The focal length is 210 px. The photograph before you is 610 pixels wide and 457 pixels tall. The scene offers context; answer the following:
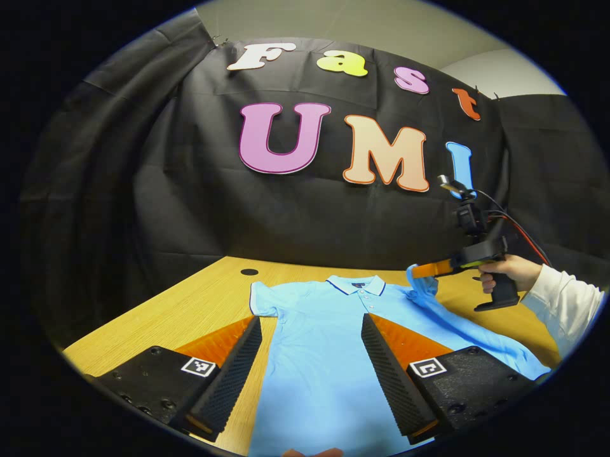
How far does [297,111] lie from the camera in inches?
24.21

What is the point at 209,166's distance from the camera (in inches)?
24.43

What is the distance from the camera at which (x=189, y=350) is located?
78 mm

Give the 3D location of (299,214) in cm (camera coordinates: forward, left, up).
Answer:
(64.8, 1.7, 5.2)

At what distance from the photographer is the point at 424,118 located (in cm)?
61.3

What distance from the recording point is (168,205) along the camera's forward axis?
0.61 meters

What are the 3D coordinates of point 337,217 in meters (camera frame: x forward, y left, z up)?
(0.648, -0.103, 0.041)

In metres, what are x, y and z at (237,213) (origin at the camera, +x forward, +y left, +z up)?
(0.645, 0.222, 0.057)

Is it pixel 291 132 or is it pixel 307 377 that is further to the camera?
pixel 291 132

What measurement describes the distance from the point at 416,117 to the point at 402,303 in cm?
77.7

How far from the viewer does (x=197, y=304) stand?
33.8 centimetres

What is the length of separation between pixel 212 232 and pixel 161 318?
424 mm

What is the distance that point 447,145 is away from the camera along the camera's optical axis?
0.61 m

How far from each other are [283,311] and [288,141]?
57.6 centimetres

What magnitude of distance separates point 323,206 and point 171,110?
79.2 centimetres

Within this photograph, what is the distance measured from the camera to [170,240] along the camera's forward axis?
24.28 inches

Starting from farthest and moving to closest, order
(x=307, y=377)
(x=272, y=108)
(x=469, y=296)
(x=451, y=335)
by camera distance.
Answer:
(x=272, y=108)
(x=469, y=296)
(x=451, y=335)
(x=307, y=377)

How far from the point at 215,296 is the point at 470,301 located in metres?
0.62

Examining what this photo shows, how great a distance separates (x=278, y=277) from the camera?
0.54m

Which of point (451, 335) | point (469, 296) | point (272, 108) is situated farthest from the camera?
point (272, 108)

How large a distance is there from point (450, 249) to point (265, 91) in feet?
3.29

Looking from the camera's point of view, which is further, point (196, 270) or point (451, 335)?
point (196, 270)

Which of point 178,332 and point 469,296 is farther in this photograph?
point 469,296
